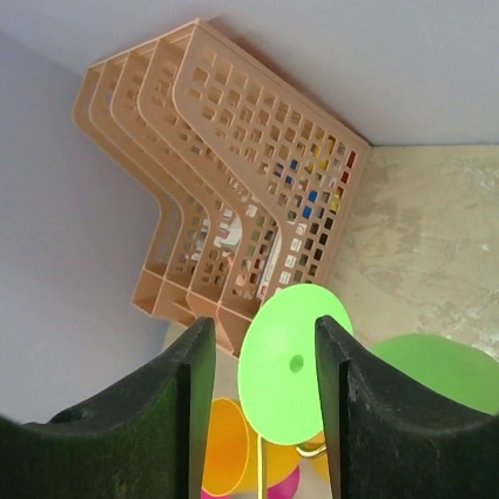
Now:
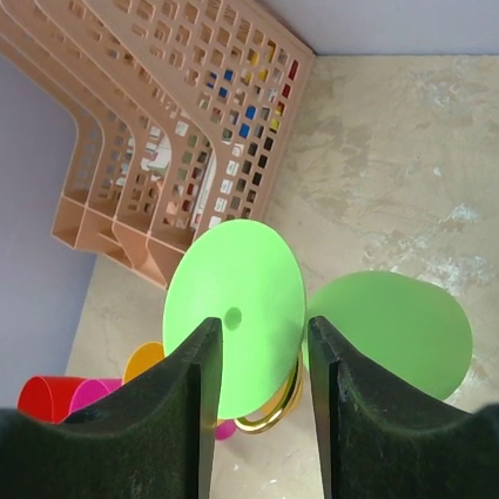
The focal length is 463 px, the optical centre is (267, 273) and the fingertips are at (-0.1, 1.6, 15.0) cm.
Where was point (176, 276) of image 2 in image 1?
[246, 339]
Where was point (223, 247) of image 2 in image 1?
[287, 306]
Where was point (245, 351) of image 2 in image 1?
[303, 388]
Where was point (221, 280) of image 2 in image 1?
[285, 332]
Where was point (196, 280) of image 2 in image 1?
[265, 332]
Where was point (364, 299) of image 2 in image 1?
[408, 356]
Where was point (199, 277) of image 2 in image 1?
[267, 330]
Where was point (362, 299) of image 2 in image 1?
[406, 356]
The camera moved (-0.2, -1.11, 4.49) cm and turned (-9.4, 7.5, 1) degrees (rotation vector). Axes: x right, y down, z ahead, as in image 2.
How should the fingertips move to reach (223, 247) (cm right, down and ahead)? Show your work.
Same point in image 1: (287, 306)
Lens distortion: small
Without the rotation = (287, 306) rotated by (9.4, -7.5, -1) degrees = (226, 230)
Shift in y = 230 - 247 = -17 px
Pixels from centre = 230 - 273 = -43 px
Depth = (focal length × move down - pixels from centre × move ahead) / shift = (463 × (-1.11) - (-43) × 4.49) / (-17) = (-513.93 - (-193.07)) / (-17) = -320.86 / (-17) = 18.9 cm
Right of the camera = (x - centre x) × depth / focal length = (223 - 267) × 18.9 / 463 = -1.8 cm
Down from the camera = (y - centre y) × depth / focal length = (247 - 273) × 18.9 / 463 = -1.1 cm
Offset = (right, down, depth) - fingertips = (-1.8, -1.1, 18.9) - (-0.1, 1.6, 15.0) = (-1.7, -2.7, 3.9) cm
If I closed now, would that point be between the fingertips? no
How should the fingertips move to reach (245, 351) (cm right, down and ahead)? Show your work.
Same point in image 1: (303, 388)
Lens distortion: small
Without the rotation = (303, 388) rotated by (9.4, -7.5, -1) degrees = (243, 310)
Shift in y = 310 - 351 = -41 px
Pixels from centre = 310 - 273 = 37 px
Depth = (focal length × move down - pixels from centre × move ahead) / shift = (463 × (-1.11) - 37 × 4.49) / (-41) = (-513.93 - 166.13) / (-41) = -680.06 / (-41) = 16.6 cm
Right of the camera = (x - centre x) × depth / focal length = (245 - 267) × 16.6 / 463 = -0.8 cm
Down from the camera = (y - centre y) × depth / focal length = (351 - 273) × 16.6 / 463 = 2.8 cm
Offset = (right, down, depth) - fingertips = (-0.8, 2.8, 16.6) - (-0.1, 1.6, 15.0) = (-0.7, 1.2, 1.6) cm
If I closed now, would that point be between the fingertips? no
